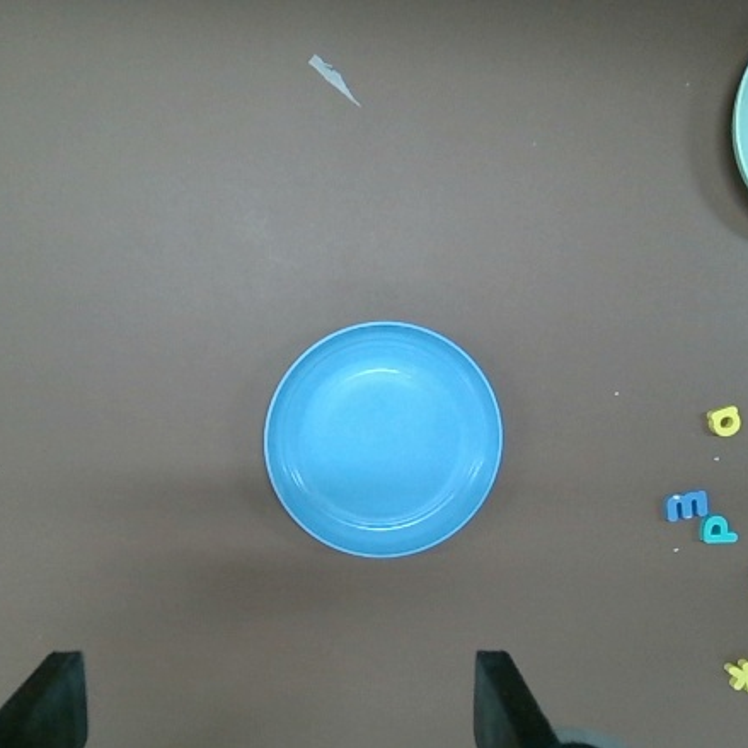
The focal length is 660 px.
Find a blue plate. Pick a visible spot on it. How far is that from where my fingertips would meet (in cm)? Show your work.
Where the fingertips would meet: at (282, 666), depth ≈ 16.4 cm
Blue plate: at (384, 435), depth ≈ 56.3 cm
Forward = object depth - fingertip depth = 56.3 - 16.4 = 39.9 cm
Right of the fingertips ≈ 6.2 cm
Down from the fingertips ≈ -4.6 cm
Distance = sqrt(forward^2 + right^2 + down^2) = sqrt(39.9^2 + 6.2^2 + (-4.6)^2) = 40.6 cm
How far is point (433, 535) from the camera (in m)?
0.56
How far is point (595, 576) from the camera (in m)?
0.59
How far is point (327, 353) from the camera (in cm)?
54.7
